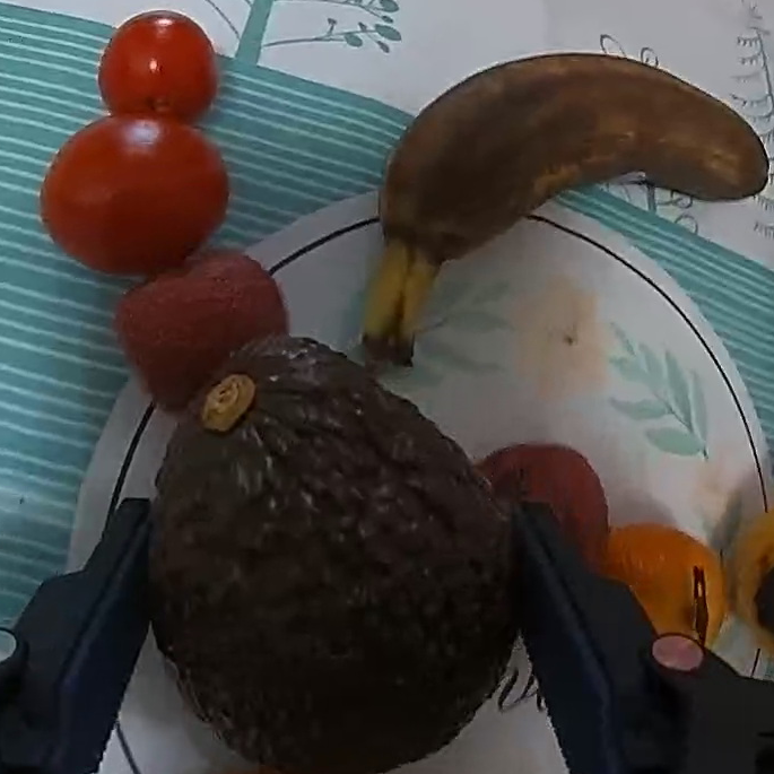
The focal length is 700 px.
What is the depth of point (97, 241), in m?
0.122
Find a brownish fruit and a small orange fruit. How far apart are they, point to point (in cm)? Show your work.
Brownish fruit: at (212, 304), depth ≈ 11.8 cm
Small orange fruit: at (670, 570), depth ≈ 13.0 cm
Gap across the image ≈ 10.9 cm
Depth gap = 13.0 − 11.8 = 1.2 cm
Distance = √(gap across the image² + depth gap²) = √(10.9² + 1.2²) = 11.0 cm
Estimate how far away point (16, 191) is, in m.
0.140
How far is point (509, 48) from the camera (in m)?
0.192
